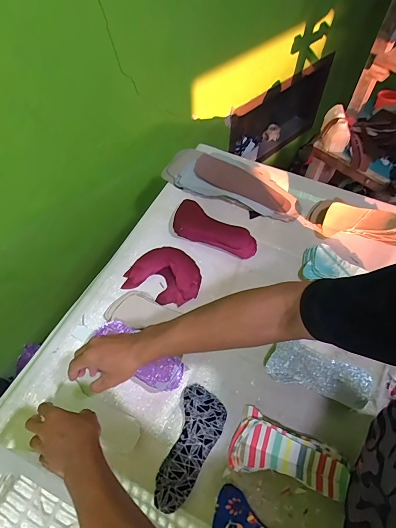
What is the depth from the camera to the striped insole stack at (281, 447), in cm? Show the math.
Edge pixels: (232, 437), (349, 471)
Actual span parallel to the image plane ≈ 19.7 cm
Span in the image = √((349 - 232)² + (471 - 437)²) = 122 px
Focal length ≈ 330 px
Depth = focal length × actual span / span in the image = 330 × 19.7 / 122 = 53.3 cm
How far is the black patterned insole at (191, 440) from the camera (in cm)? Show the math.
Edge pixels: (207, 390), (169, 514)
Actual span parallel to the image plane ≈ 21.6 cm
Span in the image = √((207 - 169)² + (514 - 390)²) = 130 px
Depth = focal length × actual span / span in the image = 330 × 21.6 / 130 = 54.8 cm
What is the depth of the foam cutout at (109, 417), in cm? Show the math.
Edge pixels: (54, 392), (136, 444)
Actual span parallel to the image plane ≈ 16.7 cm
Span in the image = √((136 - 54)² + (444 - 392)²) = 97 px
Depth = focal length × actual span / span in the image = 330 × 16.7 / 97 = 56.8 cm
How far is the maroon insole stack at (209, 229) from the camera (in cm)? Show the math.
Edge pixels: (175, 212), (255, 253)
Actual span parallel to the image plane ≈ 20.9 cm
Span in the image = √((255 - 175)² + (253 - 212)²) = 90 px
Depth = focal length × actual span / span in the image = 330 × 20.9 / 90 = 76.6 cm
